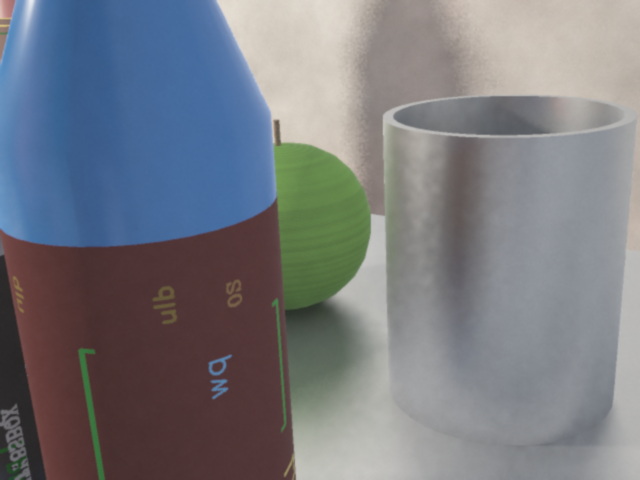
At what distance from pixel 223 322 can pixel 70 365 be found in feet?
0.087

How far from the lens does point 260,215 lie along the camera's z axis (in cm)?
13.6

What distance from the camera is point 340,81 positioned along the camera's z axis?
1.968ft

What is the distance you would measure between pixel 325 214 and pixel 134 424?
6.47 inches

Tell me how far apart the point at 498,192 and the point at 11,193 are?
12.1cm

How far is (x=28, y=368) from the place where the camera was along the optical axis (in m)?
0.141

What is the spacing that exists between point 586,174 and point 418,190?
0.043 m

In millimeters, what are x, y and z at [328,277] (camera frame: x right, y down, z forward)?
(3, 14, 296)

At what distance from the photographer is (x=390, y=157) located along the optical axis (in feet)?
0.729

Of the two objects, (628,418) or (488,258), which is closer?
(488,258)

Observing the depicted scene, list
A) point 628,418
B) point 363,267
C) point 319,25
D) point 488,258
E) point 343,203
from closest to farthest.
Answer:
1. point 488,258
2. point 628,418
3. point 343,203
4. point 363,267
5. point 319,25

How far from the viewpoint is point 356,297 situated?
32.9cm

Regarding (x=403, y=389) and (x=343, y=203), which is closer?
(x=403, y=389)

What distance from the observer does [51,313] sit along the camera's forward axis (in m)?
0.129

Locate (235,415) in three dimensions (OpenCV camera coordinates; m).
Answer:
(-0.015, 0.031, 0.139)

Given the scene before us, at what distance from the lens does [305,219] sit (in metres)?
0.285

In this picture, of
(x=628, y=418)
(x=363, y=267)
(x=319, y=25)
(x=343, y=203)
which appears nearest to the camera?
(x=628, y=418)

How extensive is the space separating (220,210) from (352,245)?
0.173 meters

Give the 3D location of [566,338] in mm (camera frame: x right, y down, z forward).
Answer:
(67, 27, 213)

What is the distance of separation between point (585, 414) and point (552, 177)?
0.242 ft

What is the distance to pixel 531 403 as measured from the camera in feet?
0.713

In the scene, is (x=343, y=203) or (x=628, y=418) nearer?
(x=628, y=418)

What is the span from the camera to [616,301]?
222 mm
